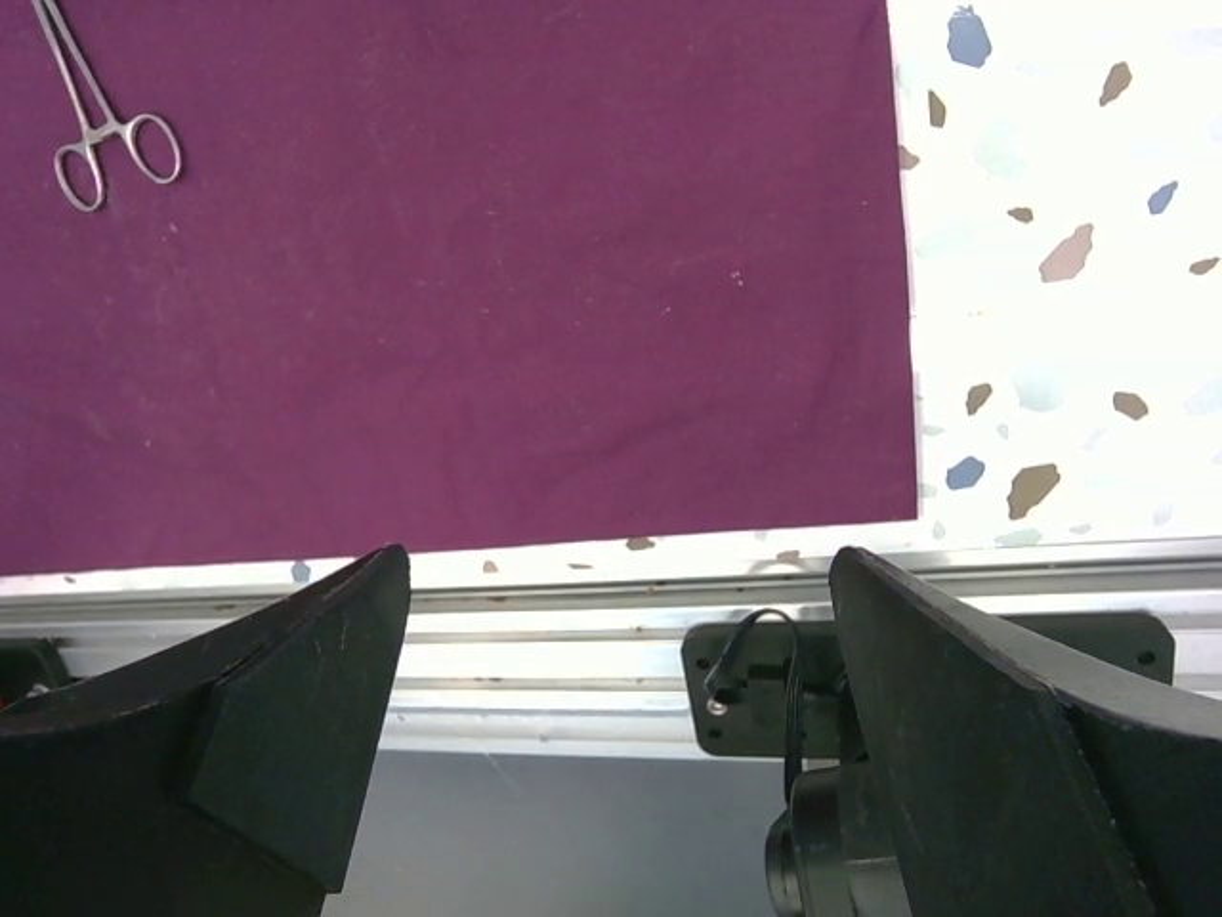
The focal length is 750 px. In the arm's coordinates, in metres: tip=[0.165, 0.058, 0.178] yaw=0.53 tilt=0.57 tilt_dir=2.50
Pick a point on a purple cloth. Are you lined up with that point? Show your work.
Purple cloth: at (520, 272)
Where the gripper would land: (725, 371)
Gap right in the image ≈ -0.086 m
Gap up in the image ≈ 0.038 m
Image right, in the arm's axes = (cos(yaw), sin(yaw)) = (cos(0.53), sin(0.53)) = (0.863, 0.506)
Image up, in the arm's axes = (-sin(yaw), cos(yaw)) = (-0.506, 0.863)
Move = gap right × image right + gap up × image up = -0.086 × (0.863, 0.506) + 0.038 × (-0.506, 0.863) = (-0.093, -0.011) m
New position = tip + move = (0.165, 0.058) + (-0.093, -0.011) = (0.072, 0.047) m
Distance to move = √((-0.093)² + (-0.011)²) = 0.094 m
Lined up (within 0.02 m)? 0.094 ≥ 0.02, so no
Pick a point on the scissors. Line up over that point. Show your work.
Scissors: at (58, 29)
Where the gripper would land: (725, 371)
Gap right in the image ≈ -0.288 m
Gap up in the image ≈ 0.135 m
Image right, in the arm's axes = (cos(yaw), sin(yaw)) = (cos(0.53), sin(0.53)) = (0.863, 0.506)
Image up, in the arm's axes = (-sin(yaw), cos(yaw)) = (-0.506, 0.863)
Move = gap right × image right + gap up × image up = -0.288 × (0.863, 0.506) + 0.135 × (-0.506, 0.863) = (-0.317, -0.029) m
New position = tip + move = (0.165, 0.058) + (-0.317, -0.029) = (-0.152, 0.029) m
Distance to move = √((-0.317)² + (-0.029)²) = 0.318 m
Lined up already (within 0.02 m)? 0.318 ≥ 0.02, so no
